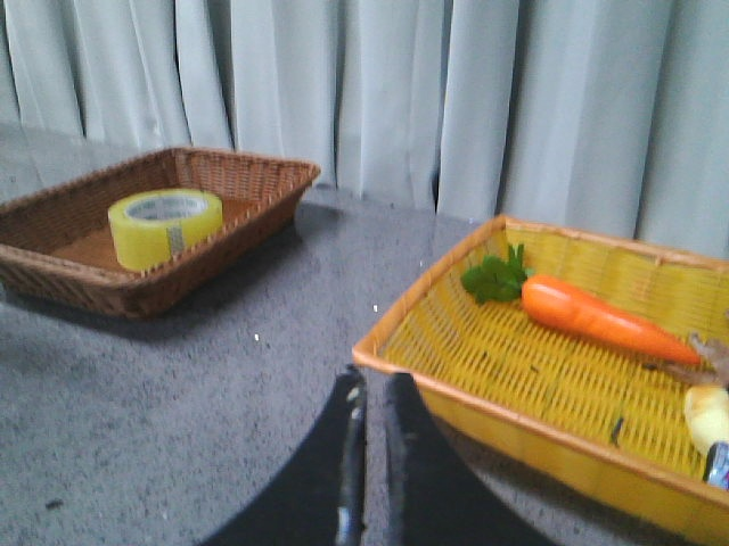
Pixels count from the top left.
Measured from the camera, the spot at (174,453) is 367 millimetres away.
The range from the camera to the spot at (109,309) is 492 millimetres.
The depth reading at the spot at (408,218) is 723 millimetres.
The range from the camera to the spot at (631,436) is 374 millimetres.
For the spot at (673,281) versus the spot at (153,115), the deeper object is the spot at (153,115).
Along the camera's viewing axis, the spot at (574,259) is 528 millimetres out.
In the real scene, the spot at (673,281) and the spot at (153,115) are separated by 798 millimetres, point to point.
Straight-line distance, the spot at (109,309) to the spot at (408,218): 375 millimetres.
